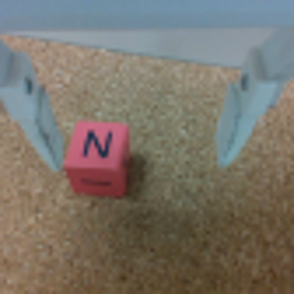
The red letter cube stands 0.035 m high.
